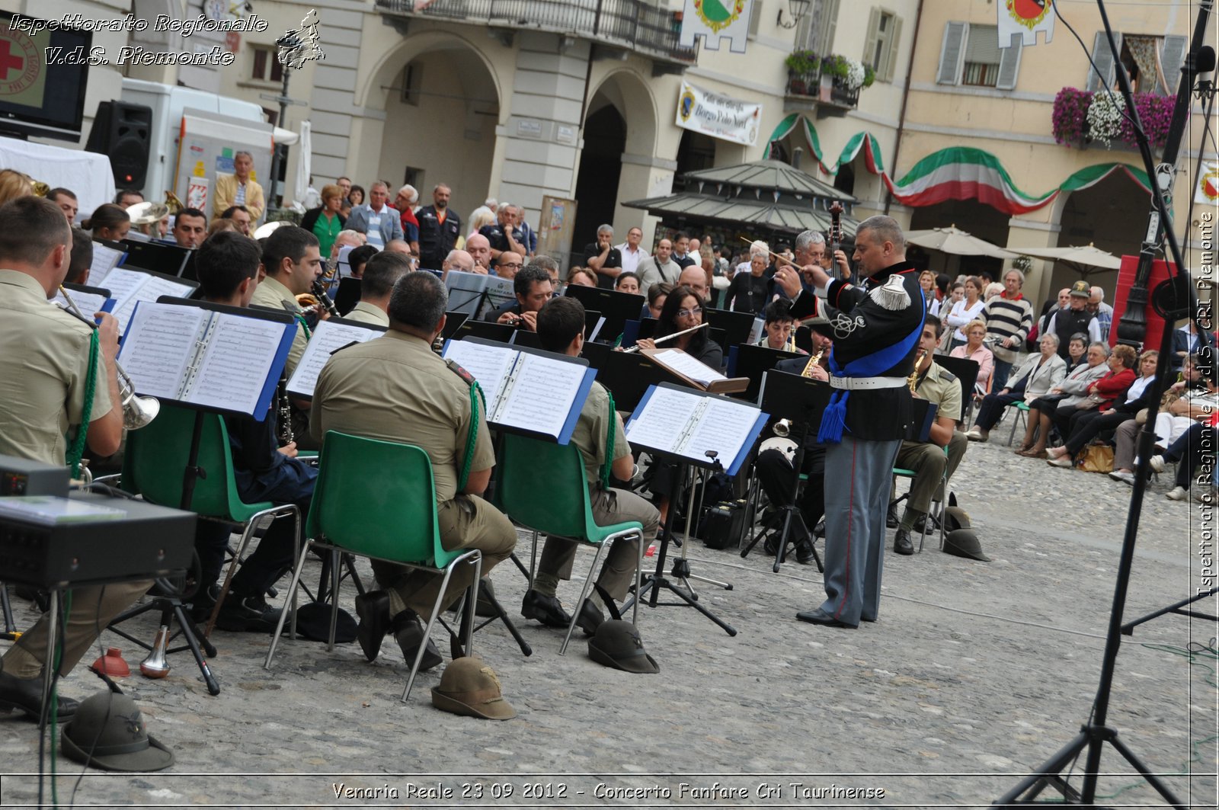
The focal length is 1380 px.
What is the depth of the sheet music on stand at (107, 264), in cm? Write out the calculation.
Endpoints: (100, 242), (93, 286)
True span ≈ 25.3 cm
Span in the image = √((100 - 93)² + (286 - 242)²) = 45 px
Distance from the camera = focal length × true span / span in the image = 1380 × 25.3 / 45 = 775.9 cm
